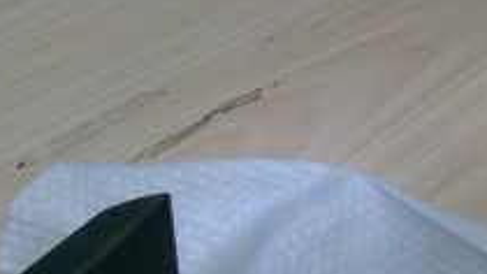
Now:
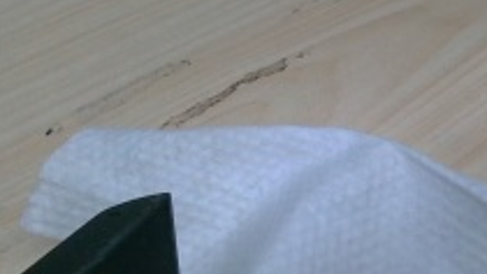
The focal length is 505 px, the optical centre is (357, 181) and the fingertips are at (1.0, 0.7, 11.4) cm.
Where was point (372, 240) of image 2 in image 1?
out of view
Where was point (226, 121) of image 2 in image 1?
[199, 154]
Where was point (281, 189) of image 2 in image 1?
[253, 223]
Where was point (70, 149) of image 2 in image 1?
[40, 185]
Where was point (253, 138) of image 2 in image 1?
[225, 172]
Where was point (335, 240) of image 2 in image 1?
out of view
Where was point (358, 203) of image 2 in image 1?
[329, 237]
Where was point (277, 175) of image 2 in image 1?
[248, 208]
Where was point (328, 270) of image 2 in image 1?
out of view
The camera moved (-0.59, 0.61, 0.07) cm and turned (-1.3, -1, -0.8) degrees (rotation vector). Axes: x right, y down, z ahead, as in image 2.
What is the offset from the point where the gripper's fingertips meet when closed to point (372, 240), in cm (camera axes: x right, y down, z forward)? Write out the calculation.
Same point in image 1: out of view, so can't triangulate
Depth ≈ 13.9 cm
Right of the camera = (x - centre x) · depth / focal length = (372 - 357) · 13.9 / 505 = 0.4 cm
Down from the camera = (y - centre y) · depth / focal length = (240 - 181) · 13.9 / 505 = 1.6 cm
From the fingertips = (right, down, depth) - fingertips = (0.4, 1.6, 13.9) - (1.0, 0.7, 11.4) = (-0.6, 0.9, 2.5) cm
Between the fingers? no
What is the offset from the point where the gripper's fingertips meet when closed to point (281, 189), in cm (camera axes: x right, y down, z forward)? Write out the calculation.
Same point in image 1: (253, 223)
Lens distortion: small
Without the rotation = (253, 223) rotated by (1.3, 1, 0.8) degrees = (262, 210)
Shift in y = 210 - 189 = 21 px
Pixels from centre = 210 - 181 = 29 px
Depth = (focal length · move down - pixels from centre · move ahead) / shift = (505 · 0.61 - 29 · 0.07) / 21 = (308.05 - 2.03) / 21 = 306.02 / 21 = 14.6 cm
Right of the camera = (x - centre x) · depth / focal length = (281 - 357) · 14.6 / 505 = -2.2 cm
Down from the camera = (y - centre y) · depth / focal length = (189 - 181) · 14.6 / 505 = 0.2 cm
From the fingertips = (right, down, depth) - fingertips = (-2.2, 0.2, 14.6) - (1.0, 0.7, 11.4) = (-3.2, -0.5, 3.2) cm
Between the fingers? no
